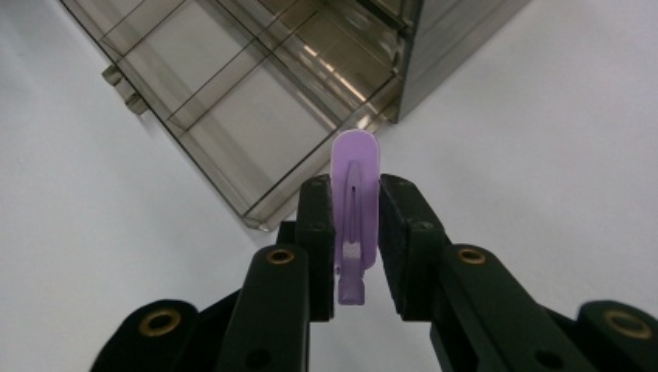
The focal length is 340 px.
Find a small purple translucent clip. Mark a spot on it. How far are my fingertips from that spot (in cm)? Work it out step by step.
Where the fingertips would meet: at (355, 205), depth ~ 11.2 cm
Small purple translucent clip: at (354, 151), depth ~ 9.3 cm
Forward = object depth - fingertip depth = 9.3 - 11.2 = -1.9 cm
Right of the fingertips ~ -0.2 cm
Down from the fingertips ~ -1.6 cm
Distance = sqrt(forward**2 + right**2 + down**2) = sqrt((-1.9)**2 + (-0.2)**2 + (-1.6)**2) = 2.5 cm
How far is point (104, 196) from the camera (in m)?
0.191
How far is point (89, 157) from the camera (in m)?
0.198
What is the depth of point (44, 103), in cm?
21.1
